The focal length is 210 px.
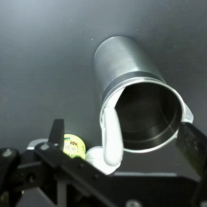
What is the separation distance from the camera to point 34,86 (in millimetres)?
440

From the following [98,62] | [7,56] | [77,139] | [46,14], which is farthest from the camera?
[77,139]

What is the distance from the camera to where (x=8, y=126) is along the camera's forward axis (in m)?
0.48

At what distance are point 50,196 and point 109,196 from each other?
4.8cm

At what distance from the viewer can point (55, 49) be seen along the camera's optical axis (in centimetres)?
40.9

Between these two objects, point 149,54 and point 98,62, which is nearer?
point 98,62

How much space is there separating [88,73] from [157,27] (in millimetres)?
156

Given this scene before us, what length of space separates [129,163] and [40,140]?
0.23m

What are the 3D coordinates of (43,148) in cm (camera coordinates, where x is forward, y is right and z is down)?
(11.1, -3.2, 2.4)

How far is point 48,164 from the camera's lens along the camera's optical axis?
0.328ft

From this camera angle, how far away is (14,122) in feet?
1.57

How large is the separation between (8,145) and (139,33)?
1.311ft

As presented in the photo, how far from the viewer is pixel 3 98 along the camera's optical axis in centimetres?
45.0

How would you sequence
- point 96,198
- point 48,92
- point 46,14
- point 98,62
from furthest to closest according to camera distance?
point 48,92
point 46,14
point 98,62
point 96,198

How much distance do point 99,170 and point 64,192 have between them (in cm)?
2.1

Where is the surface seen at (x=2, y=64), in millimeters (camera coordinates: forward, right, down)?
(417, -209, -81)

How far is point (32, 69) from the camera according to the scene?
42.4cm

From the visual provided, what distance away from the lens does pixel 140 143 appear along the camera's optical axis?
242 mm

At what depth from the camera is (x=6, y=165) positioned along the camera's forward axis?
0.308 ft

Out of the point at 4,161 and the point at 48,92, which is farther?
the point at 48,92

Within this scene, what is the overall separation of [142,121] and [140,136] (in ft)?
0.06

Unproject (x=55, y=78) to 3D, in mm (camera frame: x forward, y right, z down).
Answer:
(436, -102, -52)
